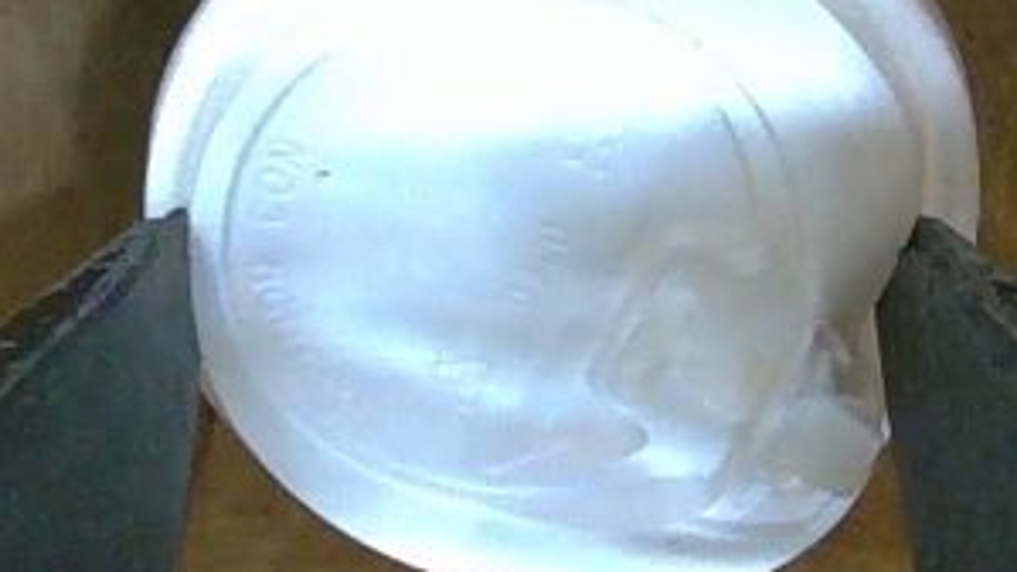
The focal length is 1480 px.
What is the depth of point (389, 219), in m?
0.143
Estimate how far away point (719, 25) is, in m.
0.132
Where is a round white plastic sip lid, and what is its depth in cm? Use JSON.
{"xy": [562, 144], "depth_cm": 13.8}
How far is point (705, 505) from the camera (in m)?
0.152
